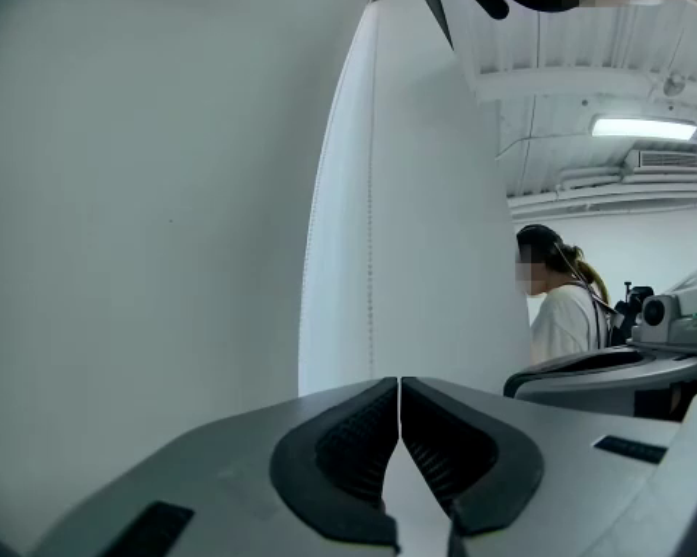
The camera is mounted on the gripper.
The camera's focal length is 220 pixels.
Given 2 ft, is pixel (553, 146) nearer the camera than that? no
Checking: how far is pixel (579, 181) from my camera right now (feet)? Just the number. 4.3
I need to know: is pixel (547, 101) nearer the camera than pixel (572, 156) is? yes
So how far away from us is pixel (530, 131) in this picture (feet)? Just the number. 3.9
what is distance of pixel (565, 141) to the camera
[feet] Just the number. 3.7
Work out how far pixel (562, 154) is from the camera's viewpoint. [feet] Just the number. 4.1
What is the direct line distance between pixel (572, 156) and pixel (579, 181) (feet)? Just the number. 1.0
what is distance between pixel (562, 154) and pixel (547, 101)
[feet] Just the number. 2.3
